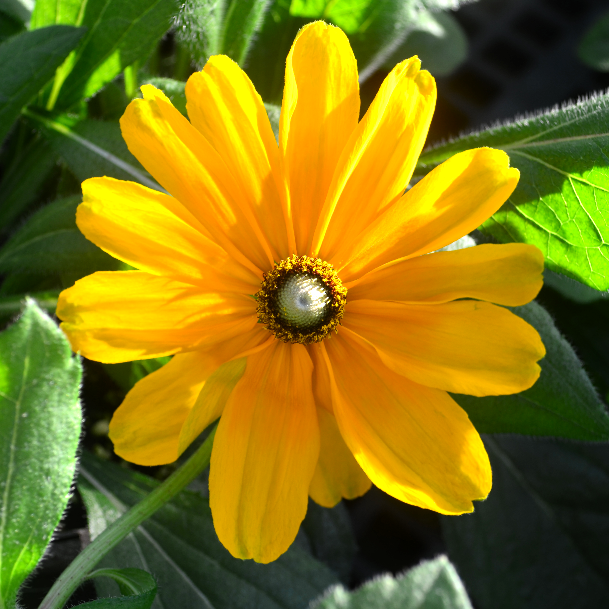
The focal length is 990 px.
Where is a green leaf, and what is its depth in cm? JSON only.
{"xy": [95, 151], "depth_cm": 23.1}
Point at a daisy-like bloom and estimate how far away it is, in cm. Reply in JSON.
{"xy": [306, 292], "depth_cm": 19.5}
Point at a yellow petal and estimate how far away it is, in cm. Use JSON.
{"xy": [315, 120], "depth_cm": 18.6}
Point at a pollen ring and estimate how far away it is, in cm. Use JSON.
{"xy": [301, 300], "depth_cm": 19.5}
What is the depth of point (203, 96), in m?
0.182
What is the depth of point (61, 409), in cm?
18.9
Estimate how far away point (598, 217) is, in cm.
20.2
